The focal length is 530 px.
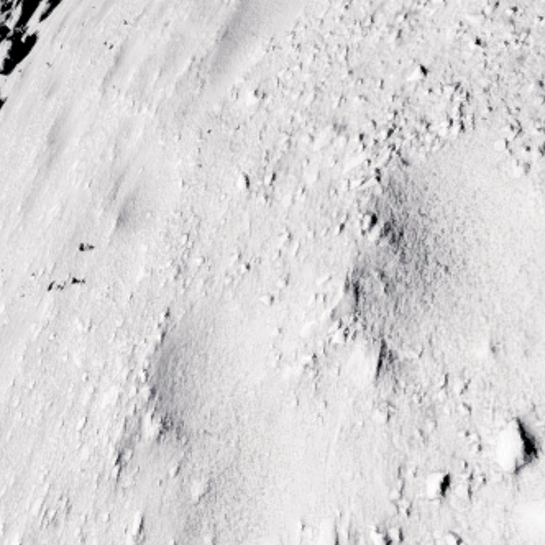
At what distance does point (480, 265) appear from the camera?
4.71 feet

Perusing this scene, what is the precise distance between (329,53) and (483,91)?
0.97 m

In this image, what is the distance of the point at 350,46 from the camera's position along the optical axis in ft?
7.52

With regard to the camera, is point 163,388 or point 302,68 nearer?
point 163,388

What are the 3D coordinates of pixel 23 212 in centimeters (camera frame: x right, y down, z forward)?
(-235, -61, 503)

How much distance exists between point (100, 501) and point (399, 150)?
183cm

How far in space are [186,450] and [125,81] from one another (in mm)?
3436

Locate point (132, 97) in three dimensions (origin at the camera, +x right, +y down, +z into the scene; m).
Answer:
(-1.14, -1.44, 4.12)

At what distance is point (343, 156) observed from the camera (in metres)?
2.00

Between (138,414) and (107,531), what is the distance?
16.2 inches

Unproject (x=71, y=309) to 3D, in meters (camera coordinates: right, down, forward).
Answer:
(-1.22, 0.19, 3.33)

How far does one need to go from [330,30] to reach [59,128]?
3.83m

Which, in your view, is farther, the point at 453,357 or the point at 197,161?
the point at 197,161

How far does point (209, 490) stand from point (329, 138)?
1.35 metres

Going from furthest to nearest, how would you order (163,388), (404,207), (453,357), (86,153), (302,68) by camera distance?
(86,153) → (302,68) → (163,388) → (404,207) → (453,357)

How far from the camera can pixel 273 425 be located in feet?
5.89

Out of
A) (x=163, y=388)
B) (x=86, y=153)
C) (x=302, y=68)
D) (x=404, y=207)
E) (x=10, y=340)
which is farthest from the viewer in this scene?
(x=86, y=153)

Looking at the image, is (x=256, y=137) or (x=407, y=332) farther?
(x=256, y=137)

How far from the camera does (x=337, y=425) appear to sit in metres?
1.61

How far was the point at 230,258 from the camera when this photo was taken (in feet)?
7.55

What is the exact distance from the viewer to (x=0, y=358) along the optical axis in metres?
3.90

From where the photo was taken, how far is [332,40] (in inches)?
95.5

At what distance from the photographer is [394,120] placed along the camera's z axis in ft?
6.19
